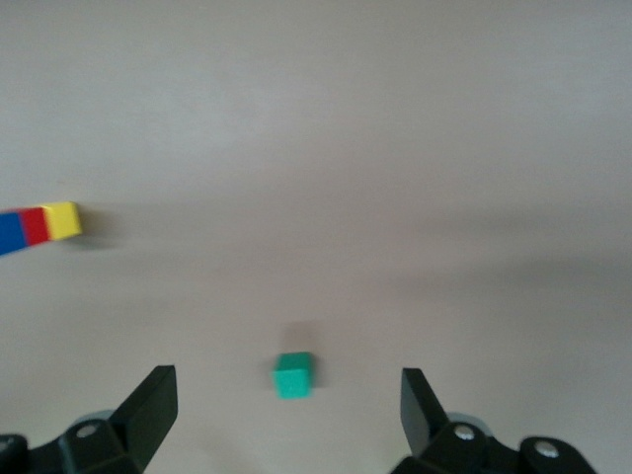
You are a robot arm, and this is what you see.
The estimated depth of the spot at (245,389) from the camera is 64 cm.
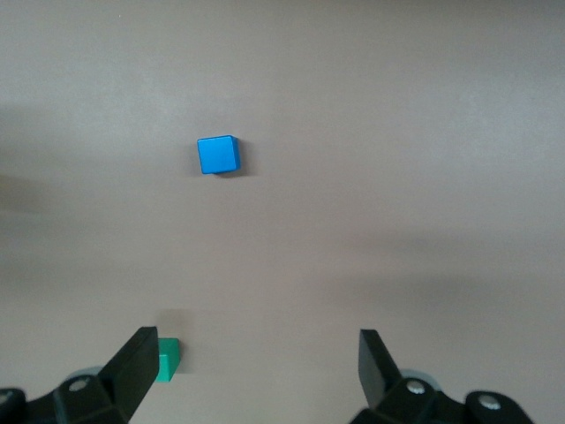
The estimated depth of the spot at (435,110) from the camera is 51 cm.
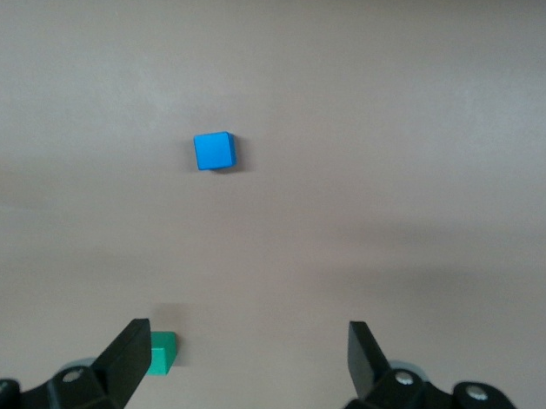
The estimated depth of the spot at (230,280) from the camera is 56 cm.
